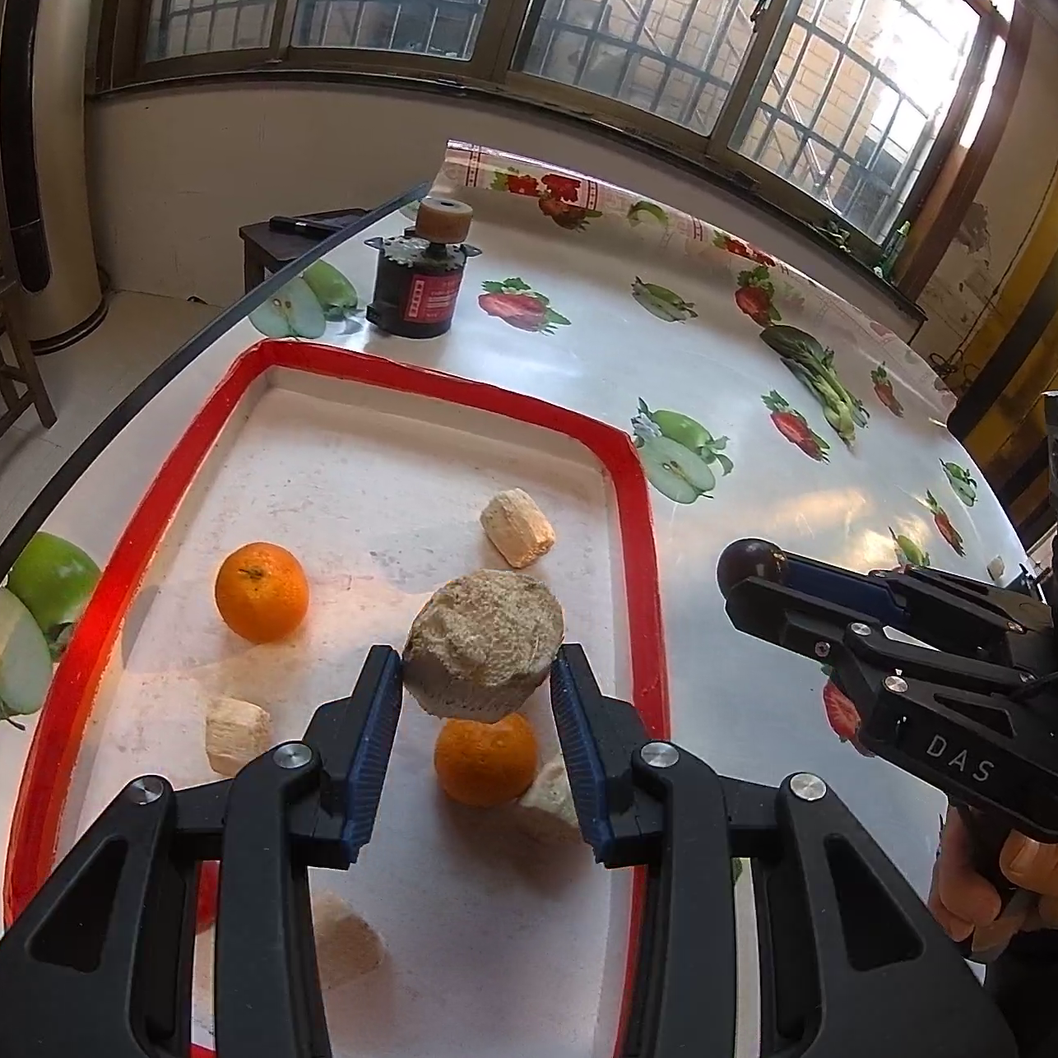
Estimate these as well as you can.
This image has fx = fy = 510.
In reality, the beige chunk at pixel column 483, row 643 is 3.3 cm wide.
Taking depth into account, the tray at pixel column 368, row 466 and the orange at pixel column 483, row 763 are 14.7 cm apart.
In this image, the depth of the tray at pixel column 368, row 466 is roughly 23.6 cm.
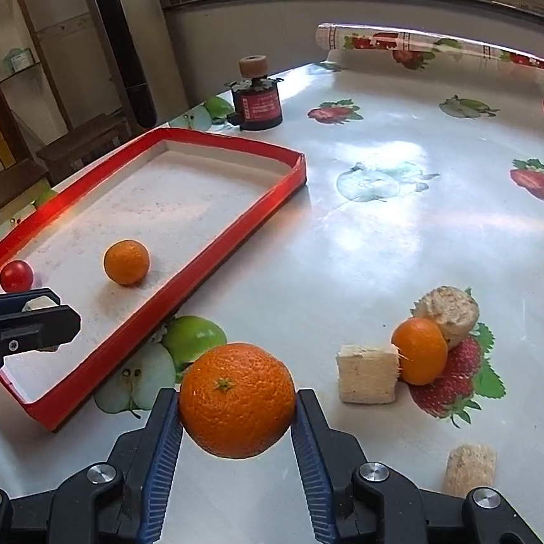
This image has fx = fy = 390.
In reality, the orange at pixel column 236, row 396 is 3.4 cm wide.
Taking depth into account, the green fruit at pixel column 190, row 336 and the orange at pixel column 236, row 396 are 14.8 cm apart.
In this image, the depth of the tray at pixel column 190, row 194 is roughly 35.9 cm.
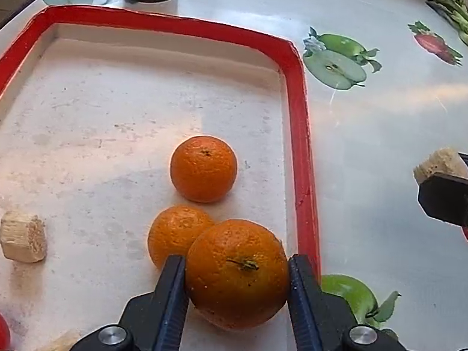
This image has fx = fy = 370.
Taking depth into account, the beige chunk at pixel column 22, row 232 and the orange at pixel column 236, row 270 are 10.9 cm apart.
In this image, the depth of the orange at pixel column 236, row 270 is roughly 10.5 cm.
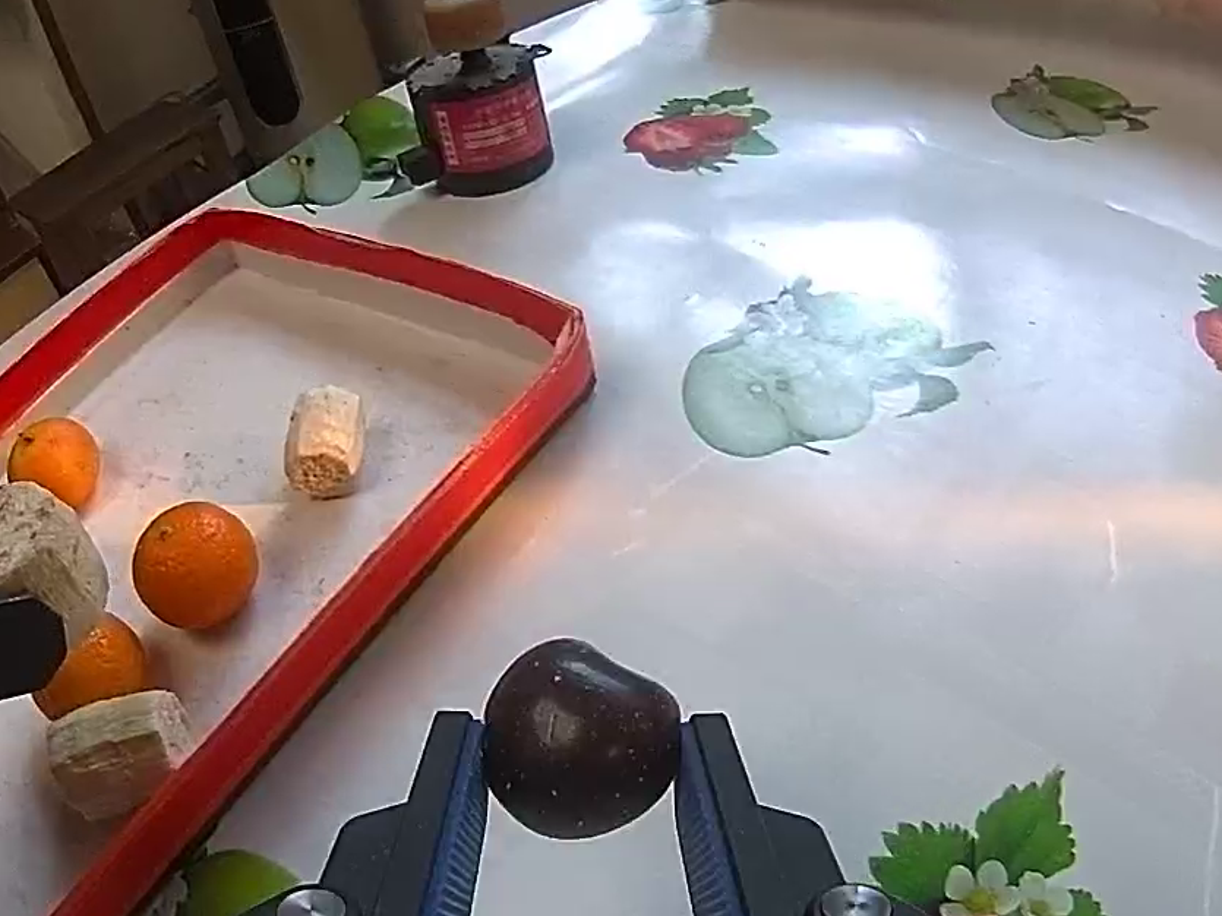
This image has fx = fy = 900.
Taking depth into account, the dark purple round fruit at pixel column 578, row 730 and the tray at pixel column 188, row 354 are 28.0 cm apart.
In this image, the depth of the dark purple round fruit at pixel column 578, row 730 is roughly 11.4 cm.
